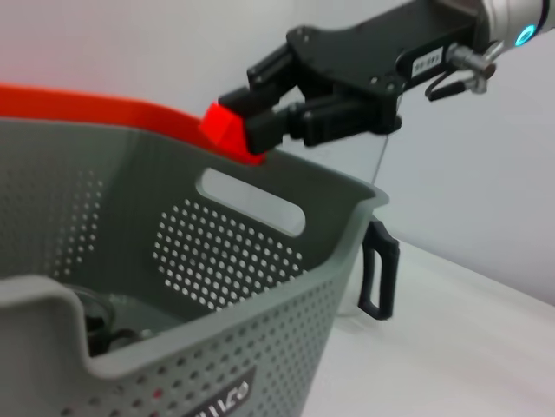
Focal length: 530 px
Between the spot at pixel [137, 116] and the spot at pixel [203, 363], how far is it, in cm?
approximately 29.3 centimeters
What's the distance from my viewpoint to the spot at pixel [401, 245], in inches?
approximately 37.2 inches
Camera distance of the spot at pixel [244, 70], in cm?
approximately 61.2 centimeters
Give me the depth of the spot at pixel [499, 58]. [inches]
approximately 34.0 inches
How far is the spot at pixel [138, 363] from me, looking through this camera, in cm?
approximately 18.2 centimeters
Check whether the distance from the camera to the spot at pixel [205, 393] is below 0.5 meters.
yes
